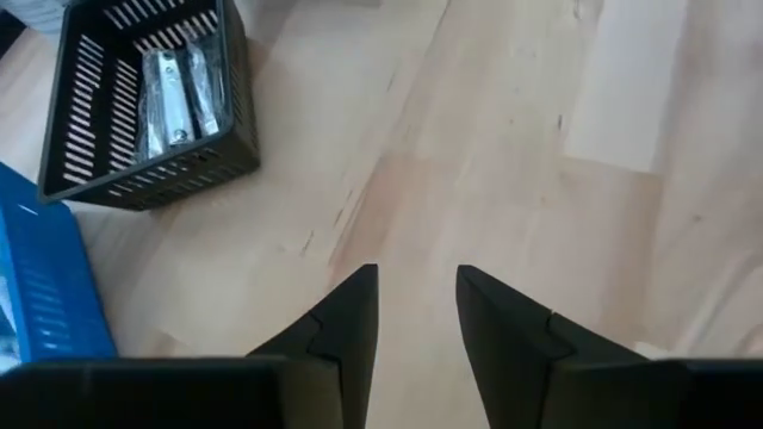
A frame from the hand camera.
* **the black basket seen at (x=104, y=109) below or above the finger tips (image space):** Above.
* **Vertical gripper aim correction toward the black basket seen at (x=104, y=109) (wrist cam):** Up.
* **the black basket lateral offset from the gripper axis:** 192 millimeters left.
